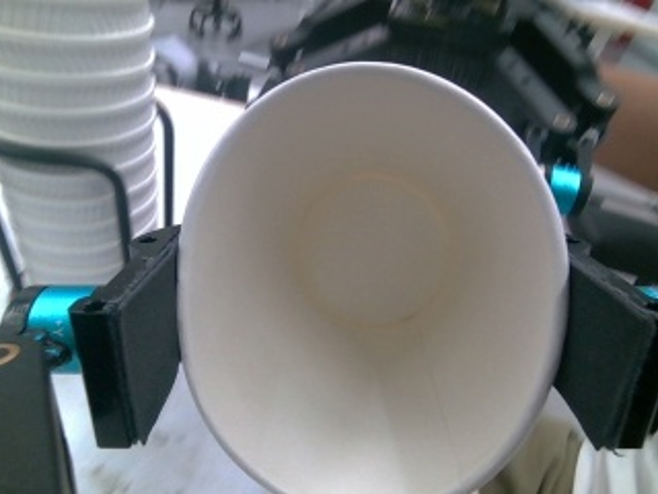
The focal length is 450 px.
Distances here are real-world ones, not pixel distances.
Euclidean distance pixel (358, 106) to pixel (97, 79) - 0.141 m.
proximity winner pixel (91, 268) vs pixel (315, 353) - Pixel (315, 353).
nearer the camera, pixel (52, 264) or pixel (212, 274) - Pixel (212, 274).
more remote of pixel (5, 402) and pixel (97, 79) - Pixel (97, 79).
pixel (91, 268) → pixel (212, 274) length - 0.173 m.
